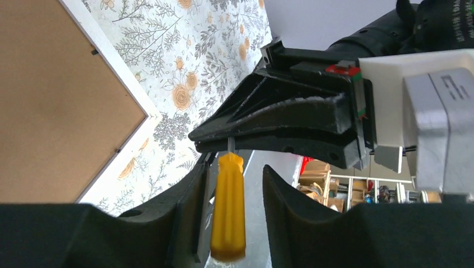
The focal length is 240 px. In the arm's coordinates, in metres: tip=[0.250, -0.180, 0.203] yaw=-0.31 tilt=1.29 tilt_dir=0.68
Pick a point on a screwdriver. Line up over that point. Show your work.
Screwdriver: pixel (227, 231)
Going straight down, the gripper lands at: (78, 160)
Offset right in the picture: about -0.047 m (measured in the arm's xy plane; from this camera angle, the point appears right of the landing spot)
Offset up in the picture: about -0.023 m
Picture right, in the arm's axes = (cos(yaw), sin(yaw)) = (cos(-0.31), sin(-0.31)) = (0.952, -0.305)
Picture up, in the arm's axes = (-sin(yaw), cos(yaw)) = (0.305, 0.952)
Move = offset right * picture right + offset up * picture up = -0.047 * (0.952, -0.305) + (-0.023) * (0.305, 0.952) = (-0.052, -0.008) m
Goal = tip + move = (0.250, -0.180) + (-0.052, -0.008) = (0.198, -0.188) m
Distance to move = sqrt((-0.052)^2 + (-0.008)^2) = 0.053 m
Already lined up (within 0.02 m)? 0.053 >= 0.02, so no
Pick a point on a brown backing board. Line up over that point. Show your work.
Brown backing board: pixel (71, 114)
Going straight down, the gripper lands at: (78, 160)
Offset right in the picture: about -0.008 m
Offset up in the picture: about 0.042 m
Picture right, in the arm's axes = (cos(yaw), sin(yaw)) = (cos(-0.31), sin(-0.31)) = (0.952, -0.305)
Picture up, in the arm's axes = (-sin(yaw), cos(yaw)) = (0.305, 0.952)
Move = offset right * picture right + offset up * picture up = -0.008 * (0.952, -0.305) + 0.042 * (0.305, 0.952) = (0.005, 0.042) m
Goal = tip + move = (0.250, -0.180) + (0.005, 0.042) = (0.255, -0.138) m
Distance to move = sqrt(0.005^2 + 0.042^2) = 0.042 m
Already lined up (within 0.02 m)? 0.042 >= 0.02, so no
